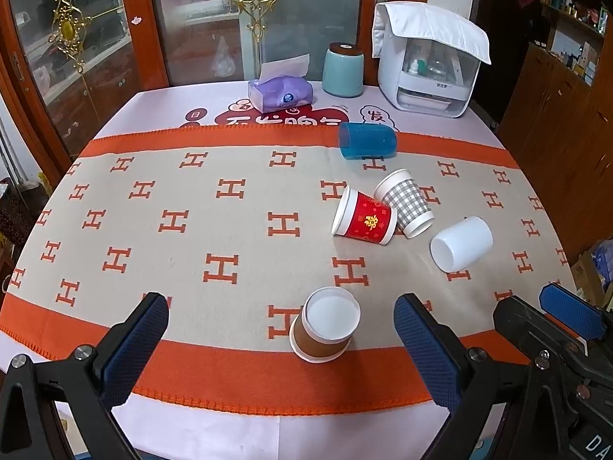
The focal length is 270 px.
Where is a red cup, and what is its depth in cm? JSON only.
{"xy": [362, 217], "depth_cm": 33.2}
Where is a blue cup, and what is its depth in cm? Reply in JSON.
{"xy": [360, 141], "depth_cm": 45.0}
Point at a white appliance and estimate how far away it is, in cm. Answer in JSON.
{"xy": [431, 50], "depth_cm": 48.6}
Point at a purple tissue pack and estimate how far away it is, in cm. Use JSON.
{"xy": [285, 91], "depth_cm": 57.5}
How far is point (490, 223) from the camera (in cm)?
38.6
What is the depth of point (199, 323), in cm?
30.4
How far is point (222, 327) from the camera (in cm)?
30.2
